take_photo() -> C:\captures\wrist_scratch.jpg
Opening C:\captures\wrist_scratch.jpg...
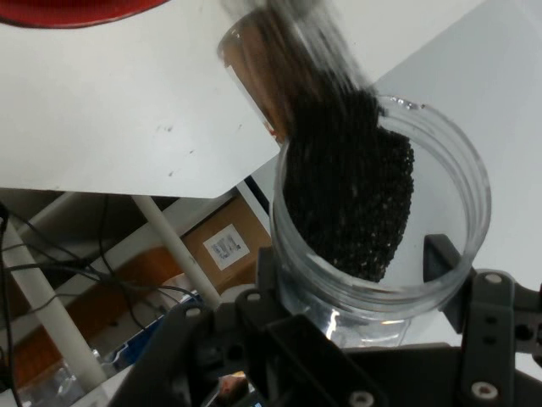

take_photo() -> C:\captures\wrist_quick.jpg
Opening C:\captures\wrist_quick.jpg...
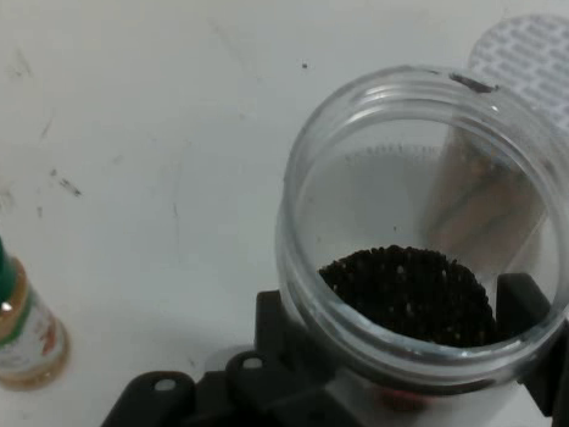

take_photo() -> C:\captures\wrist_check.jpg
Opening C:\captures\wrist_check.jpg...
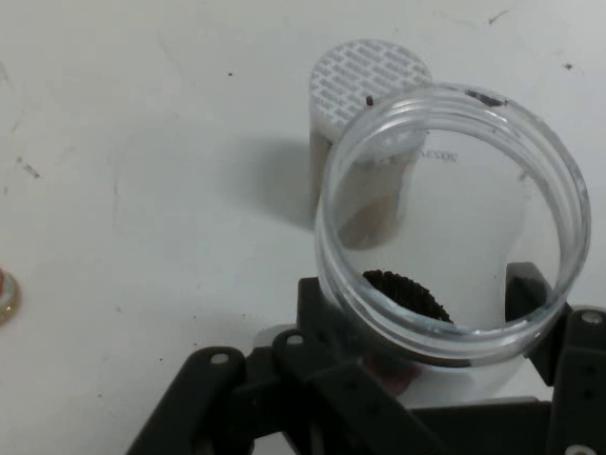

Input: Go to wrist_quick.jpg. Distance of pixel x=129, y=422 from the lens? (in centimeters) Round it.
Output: roughly 12 cm
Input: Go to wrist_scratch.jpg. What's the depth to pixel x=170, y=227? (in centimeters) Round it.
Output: roughly 127 cm
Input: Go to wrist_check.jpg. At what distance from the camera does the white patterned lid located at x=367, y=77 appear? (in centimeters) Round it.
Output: roughly 33 cm
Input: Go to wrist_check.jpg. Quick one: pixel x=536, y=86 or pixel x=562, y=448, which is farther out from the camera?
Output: pixel x=536, y=86
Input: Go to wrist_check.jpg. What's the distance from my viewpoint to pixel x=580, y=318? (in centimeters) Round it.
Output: roughly 15 cm
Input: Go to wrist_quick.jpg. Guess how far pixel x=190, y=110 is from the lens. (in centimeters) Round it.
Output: roughly 43 cm
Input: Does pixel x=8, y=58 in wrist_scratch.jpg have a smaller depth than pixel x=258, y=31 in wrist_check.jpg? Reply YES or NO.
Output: YES
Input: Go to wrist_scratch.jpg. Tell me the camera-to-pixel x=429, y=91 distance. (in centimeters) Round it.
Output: roughly 93 cm
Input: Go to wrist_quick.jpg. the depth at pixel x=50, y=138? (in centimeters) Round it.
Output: roughly 42 cm
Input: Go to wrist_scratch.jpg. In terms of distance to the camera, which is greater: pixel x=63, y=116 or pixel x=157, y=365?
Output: pixel x=63, y=116
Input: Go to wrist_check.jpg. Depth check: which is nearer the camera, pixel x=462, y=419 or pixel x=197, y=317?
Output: pixel x=462, y=419
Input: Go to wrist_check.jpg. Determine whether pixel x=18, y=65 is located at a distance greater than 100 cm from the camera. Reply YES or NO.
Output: NO
